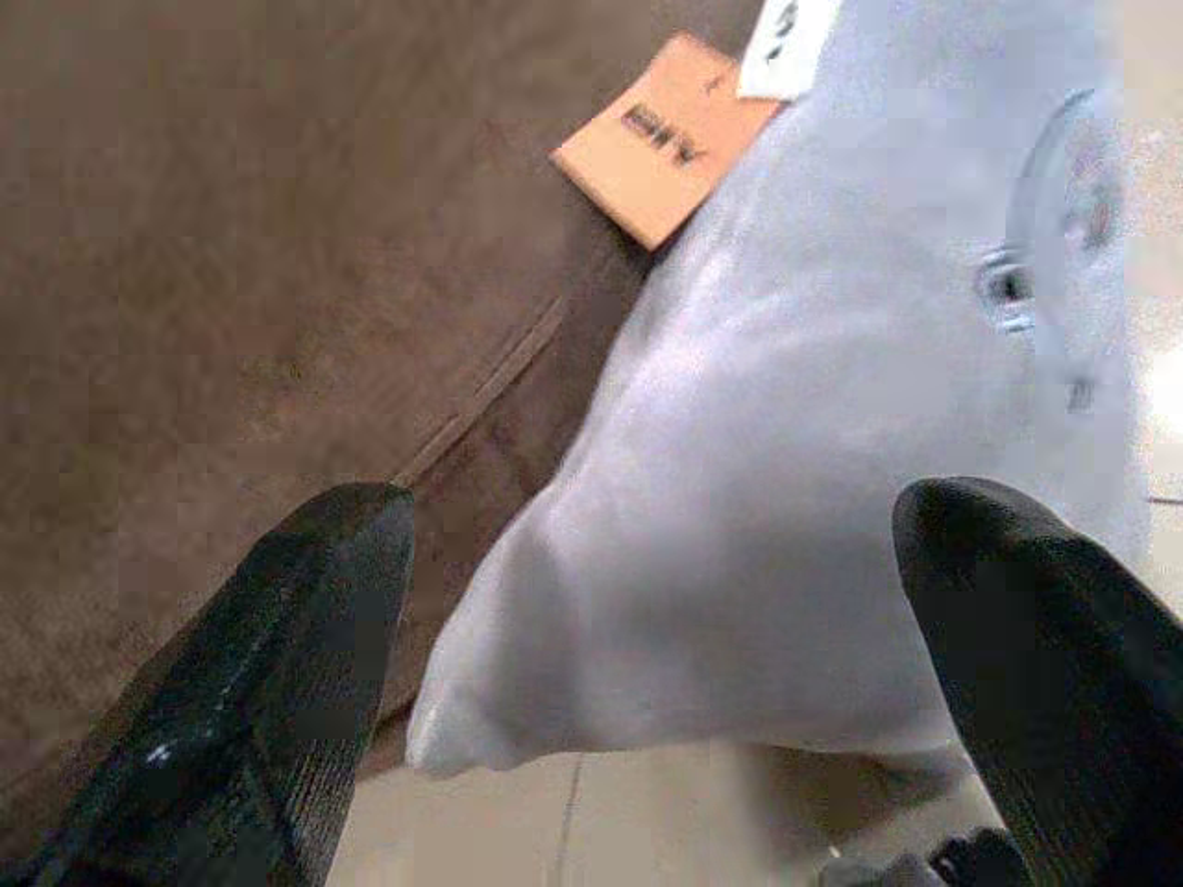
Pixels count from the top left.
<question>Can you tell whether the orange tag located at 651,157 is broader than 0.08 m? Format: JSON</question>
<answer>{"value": false}</answer>
